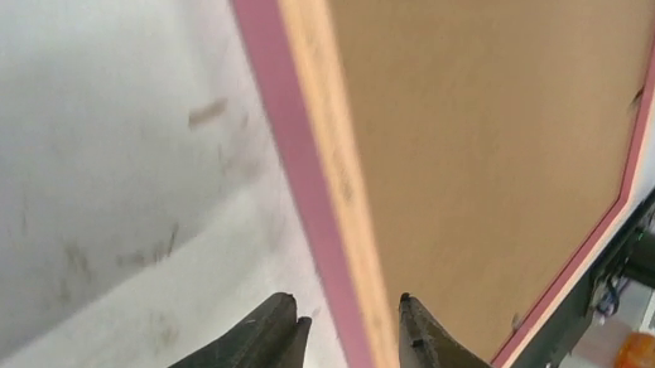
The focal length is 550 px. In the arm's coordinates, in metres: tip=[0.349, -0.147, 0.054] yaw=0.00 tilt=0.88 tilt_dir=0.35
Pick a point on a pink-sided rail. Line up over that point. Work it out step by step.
Pink-sided rail: at (303, 98)
Where the gripper would land: (237, 237)
Offset right in the picture ~ 0.018 m
Offset up in the picture ~ 0.046 m
Picture right, in the arm's axes = (cos(yaw), sin(yaw)) = (cos(0.00), sin(0.00)) = (1.000, 0.000)
Picture up, in the arm's axes = (-sin(yaw), cos(yaw)) = (0.000, 1.000)
Move = offset right * picture right + offset up * picture up = 0.018 * (1.000, 0.000) + 0.046 * (0.000, 1.000) = (0.018, 0.046) m
New position = tip + move = (0.349, -0.147) + (0.018, 0.046) = (0.367, -0.101) m
Distance to move = sqrt(0.018**2 + 0.046**2) = 0.049 m
Already lined up (within 0.02 m)? 0.049 >= 0.02, so no
